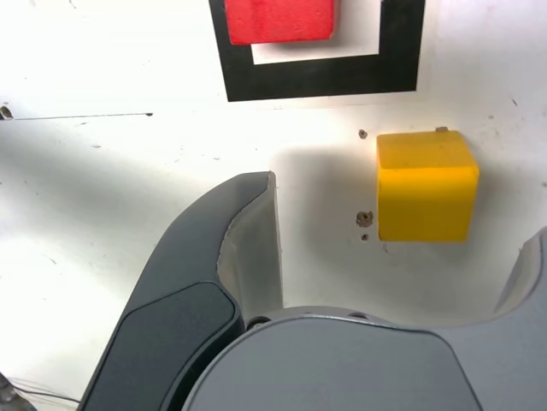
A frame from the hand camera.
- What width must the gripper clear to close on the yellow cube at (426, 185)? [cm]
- The yellow cube at (426, 185) is approximately 4.0 cm in width.
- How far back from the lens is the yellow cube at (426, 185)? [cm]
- In this image, the depth of the yellow cube at (426, 185) is roughly 14.3 cm.
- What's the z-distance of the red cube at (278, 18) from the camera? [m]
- The range from the camera to the red cube at (278, 18) is 0.120 m.
